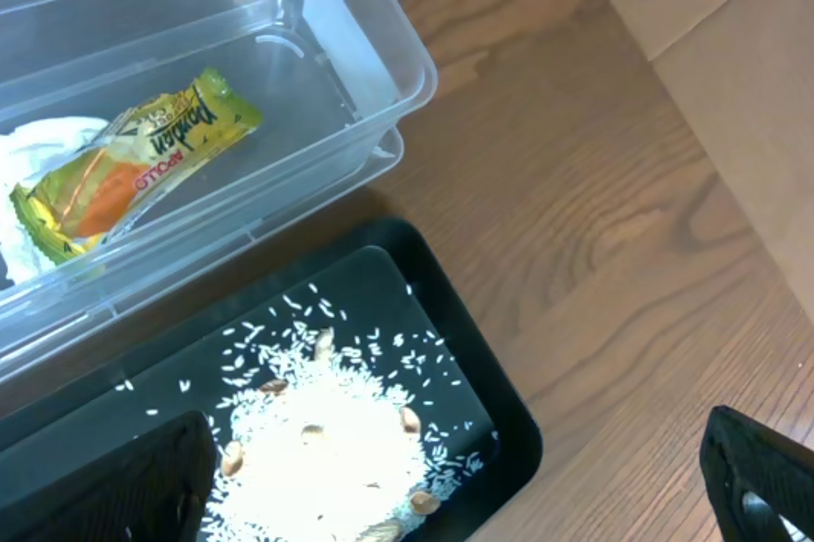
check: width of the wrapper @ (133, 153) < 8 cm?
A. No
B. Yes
B
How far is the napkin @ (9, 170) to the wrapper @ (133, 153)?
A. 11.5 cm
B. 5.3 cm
B
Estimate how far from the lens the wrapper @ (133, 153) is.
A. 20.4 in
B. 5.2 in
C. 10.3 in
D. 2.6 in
C
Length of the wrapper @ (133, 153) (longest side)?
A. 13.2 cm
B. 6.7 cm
A
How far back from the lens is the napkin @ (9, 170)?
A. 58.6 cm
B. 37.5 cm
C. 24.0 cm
C
